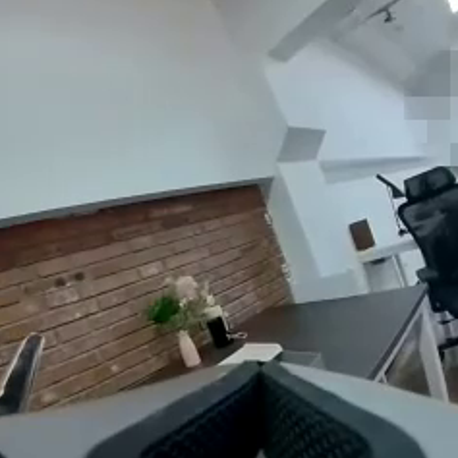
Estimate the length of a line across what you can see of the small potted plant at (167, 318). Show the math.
Actual size: about 18.8 cm
Endpoints: (148, 315), (200, 323)
Size in pixels = sqrt((200 - 148)^2 + (323 - 315)^2) = 53 px
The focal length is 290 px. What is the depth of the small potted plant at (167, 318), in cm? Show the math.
Distance from the camera = focal length * actual size / size in pixels = 290 * 18.8 / 53 = 102.9 cm
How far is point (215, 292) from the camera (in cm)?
132.6
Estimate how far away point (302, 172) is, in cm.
173.8
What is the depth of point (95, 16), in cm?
116.1
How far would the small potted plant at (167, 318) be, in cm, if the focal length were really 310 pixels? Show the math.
Distance from the camera = focal length * actual size / size in pixels = 310 * 18.8 / 53 = 110.0 cm
